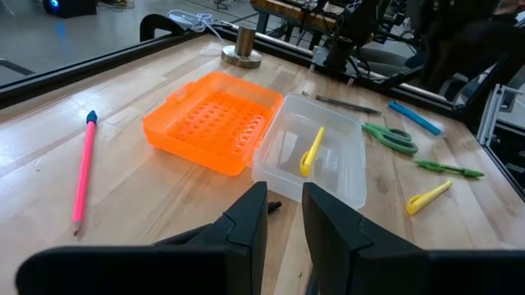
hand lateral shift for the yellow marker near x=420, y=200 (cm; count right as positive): 19.9
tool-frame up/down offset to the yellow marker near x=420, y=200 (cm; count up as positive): -13.0
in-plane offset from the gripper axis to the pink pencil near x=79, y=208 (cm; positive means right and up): (-17.2, -7.1)
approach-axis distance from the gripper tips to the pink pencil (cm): 10.1
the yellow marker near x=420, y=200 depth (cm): 35.5
